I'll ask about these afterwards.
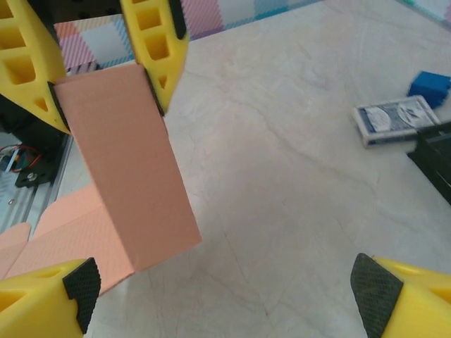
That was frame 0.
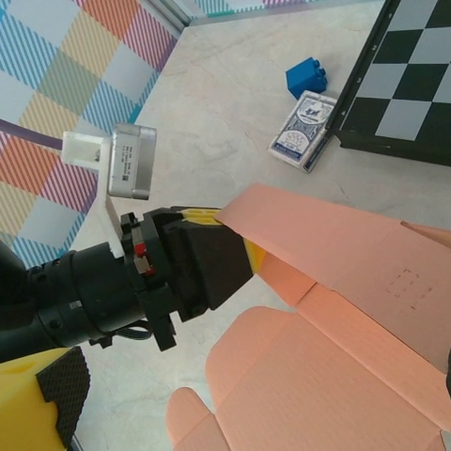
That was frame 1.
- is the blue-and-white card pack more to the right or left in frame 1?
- Right
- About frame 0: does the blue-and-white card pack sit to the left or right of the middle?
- Right
